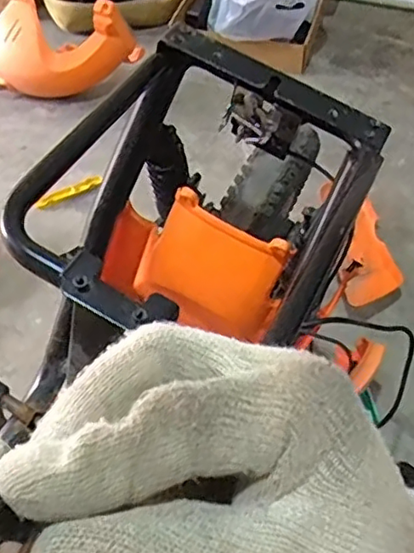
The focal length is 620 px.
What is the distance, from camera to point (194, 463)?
167mm

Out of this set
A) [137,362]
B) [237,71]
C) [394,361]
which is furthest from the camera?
[394,361]

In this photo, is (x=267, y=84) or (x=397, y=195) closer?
(x=267, y=84)

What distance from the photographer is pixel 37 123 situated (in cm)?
149.3

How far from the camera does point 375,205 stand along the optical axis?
125.7 cm

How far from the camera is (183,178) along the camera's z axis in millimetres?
700

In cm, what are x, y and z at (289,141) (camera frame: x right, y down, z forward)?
(7.4, -12.1, 55.1)

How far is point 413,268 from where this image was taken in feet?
3.89

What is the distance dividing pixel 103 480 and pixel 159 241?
492mm

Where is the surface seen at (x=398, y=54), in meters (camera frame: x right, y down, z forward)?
(0.529, -0.612, 1.692)

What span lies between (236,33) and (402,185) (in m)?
0.57

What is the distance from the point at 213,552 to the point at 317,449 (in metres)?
0.04

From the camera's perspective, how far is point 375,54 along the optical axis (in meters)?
1.66

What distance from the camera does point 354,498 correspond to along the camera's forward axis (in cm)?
17.8

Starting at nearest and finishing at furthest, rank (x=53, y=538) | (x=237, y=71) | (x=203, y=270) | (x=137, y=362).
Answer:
1. (x=53, y=538)
2. (x=137, y=362)
3. (x=237, y=71)
4. (x=203, y=270)

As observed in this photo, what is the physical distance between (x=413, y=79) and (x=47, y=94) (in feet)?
3.13

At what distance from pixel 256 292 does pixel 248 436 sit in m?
0.47

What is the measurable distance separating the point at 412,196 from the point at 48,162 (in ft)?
3.34

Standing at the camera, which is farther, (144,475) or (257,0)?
(257,0)

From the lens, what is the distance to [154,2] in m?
1.64

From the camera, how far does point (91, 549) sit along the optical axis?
15.9cm

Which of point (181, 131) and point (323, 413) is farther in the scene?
point (181, 131)

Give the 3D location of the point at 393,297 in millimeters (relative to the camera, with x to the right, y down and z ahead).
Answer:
(328, 36, 1088)
